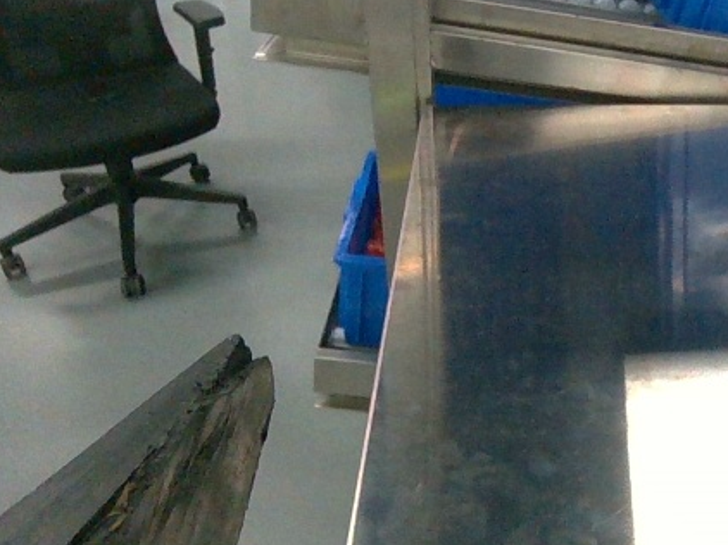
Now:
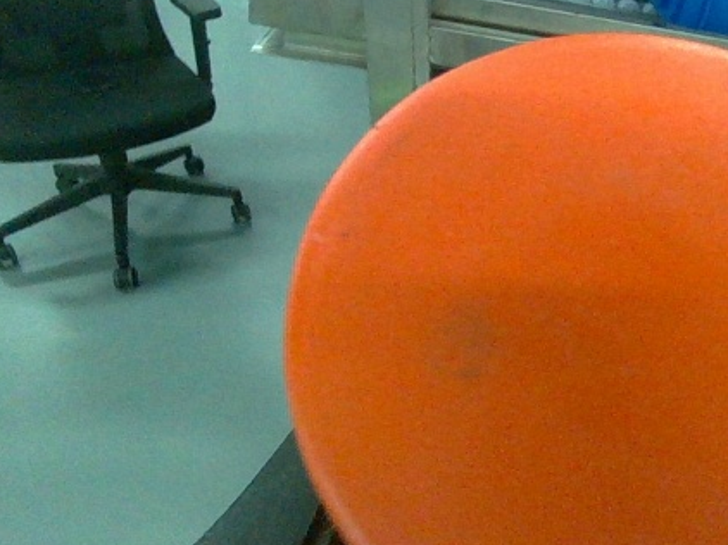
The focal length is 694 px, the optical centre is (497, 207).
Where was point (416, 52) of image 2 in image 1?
[418, 57]
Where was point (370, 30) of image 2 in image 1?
[371, 35]
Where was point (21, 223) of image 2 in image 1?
[29, 233]
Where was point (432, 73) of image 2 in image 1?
[433, 77]
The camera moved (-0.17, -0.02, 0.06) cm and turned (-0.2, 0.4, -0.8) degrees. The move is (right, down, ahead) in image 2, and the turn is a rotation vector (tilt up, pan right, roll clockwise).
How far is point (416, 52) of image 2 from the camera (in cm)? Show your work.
Match in image 1: (418, 57)
Lens distortion: small
Without the rotation = (418, 57) rotated by (0.2, -0.4, 0.8) degrees = (415, 53)
Disparity in x = 415 - 416 = -1 px, too small to triangulate
Estimated depth: about 72.1 cm
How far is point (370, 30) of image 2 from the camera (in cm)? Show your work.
Match in image 1: (371, 35)
Lens distortion: small
Without the rotation = (371, 35) rotated by (0.2, -0.4, 0.8) degrees = (368, 30)
Disparity in x = 368 - 370 = -2 px, too small to triangulate
Estimated depth: about 70.5 cm
